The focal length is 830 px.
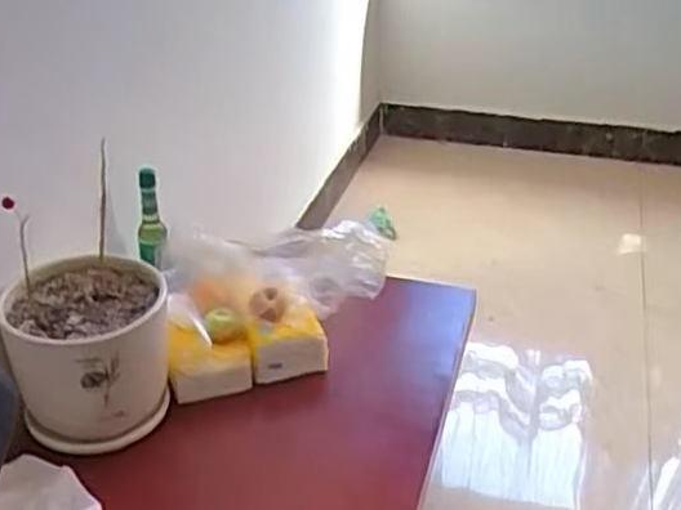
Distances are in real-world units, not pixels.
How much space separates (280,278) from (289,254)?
1.63 inches

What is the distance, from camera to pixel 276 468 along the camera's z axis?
0.968 m

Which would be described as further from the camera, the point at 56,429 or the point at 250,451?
the point at 250,451

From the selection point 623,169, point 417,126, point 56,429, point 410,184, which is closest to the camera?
point 56,429

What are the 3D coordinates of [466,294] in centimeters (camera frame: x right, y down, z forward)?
(16.2, 5.1, 107.5)

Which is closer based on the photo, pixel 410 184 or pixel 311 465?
pixel 311 465

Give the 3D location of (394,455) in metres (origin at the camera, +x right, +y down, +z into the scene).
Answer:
(0.059, 0.221, 0.920)

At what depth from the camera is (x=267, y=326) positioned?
0.968m

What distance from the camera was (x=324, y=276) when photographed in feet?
3.346

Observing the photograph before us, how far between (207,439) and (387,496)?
0.215m

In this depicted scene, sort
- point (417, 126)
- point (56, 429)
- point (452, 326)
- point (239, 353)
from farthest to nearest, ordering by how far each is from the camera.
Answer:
point (417, 126) → point (452, 326) → point (239, 353) → point (56, 429)

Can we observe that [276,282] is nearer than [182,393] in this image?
No

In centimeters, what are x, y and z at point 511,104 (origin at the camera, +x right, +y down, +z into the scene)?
(39.8, -35.0, 194.1)

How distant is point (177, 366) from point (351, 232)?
261mm

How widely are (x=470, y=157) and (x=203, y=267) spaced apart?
105.2 centimetres

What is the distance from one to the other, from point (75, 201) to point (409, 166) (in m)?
1.237

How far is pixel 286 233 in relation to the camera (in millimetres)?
999

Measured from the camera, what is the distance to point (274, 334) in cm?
96.8

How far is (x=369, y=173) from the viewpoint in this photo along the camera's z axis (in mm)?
2123

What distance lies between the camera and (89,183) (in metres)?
0.900

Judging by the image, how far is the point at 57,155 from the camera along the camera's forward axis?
90.9 centimetres

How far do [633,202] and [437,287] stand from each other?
760 millimetres

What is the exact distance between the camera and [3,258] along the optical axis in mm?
845
